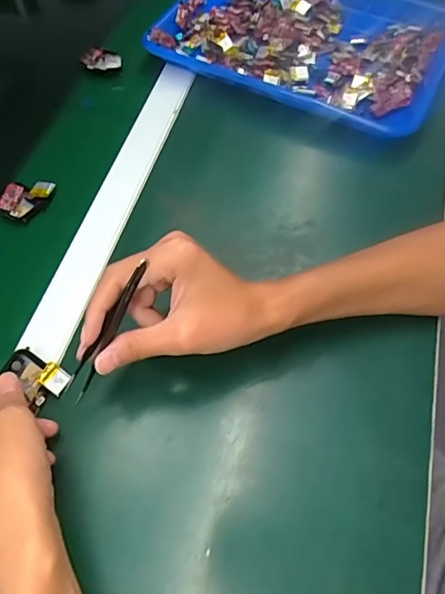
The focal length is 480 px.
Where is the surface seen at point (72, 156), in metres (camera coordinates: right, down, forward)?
(-0.152, -0.143, 0.490)

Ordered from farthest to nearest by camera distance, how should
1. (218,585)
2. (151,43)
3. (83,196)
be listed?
1. (151,43)
2. (83,196)
3. (218,585)

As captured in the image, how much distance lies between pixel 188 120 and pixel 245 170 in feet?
0.325

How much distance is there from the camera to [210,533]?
0.337 metres

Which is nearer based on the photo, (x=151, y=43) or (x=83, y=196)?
(x=83, y=196)

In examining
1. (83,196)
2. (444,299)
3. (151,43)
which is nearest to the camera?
(444,299)

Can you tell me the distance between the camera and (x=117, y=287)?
31.6 centimetres

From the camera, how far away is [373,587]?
1.035 ft

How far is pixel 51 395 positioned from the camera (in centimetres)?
37.6

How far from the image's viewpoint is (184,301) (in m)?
0.323

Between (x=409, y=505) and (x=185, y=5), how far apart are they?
0.590 meters

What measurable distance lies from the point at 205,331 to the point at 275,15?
1.511ft

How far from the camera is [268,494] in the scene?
1.148 ft

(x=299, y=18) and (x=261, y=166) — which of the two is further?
(x=299, y=18)

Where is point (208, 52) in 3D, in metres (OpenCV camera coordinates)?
(-0.017, -0.291, 0.577)

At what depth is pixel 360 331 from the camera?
0.408 m

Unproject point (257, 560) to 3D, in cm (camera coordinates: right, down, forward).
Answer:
(2.4, 17.8, 32.9)

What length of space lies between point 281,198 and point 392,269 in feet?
0.505

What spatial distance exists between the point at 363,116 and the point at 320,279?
252mm

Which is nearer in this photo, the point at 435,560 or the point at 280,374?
the point at 280,374

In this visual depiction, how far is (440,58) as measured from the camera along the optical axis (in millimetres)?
574

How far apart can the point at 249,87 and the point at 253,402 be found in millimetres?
353

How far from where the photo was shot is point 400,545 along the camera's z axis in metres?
0.327
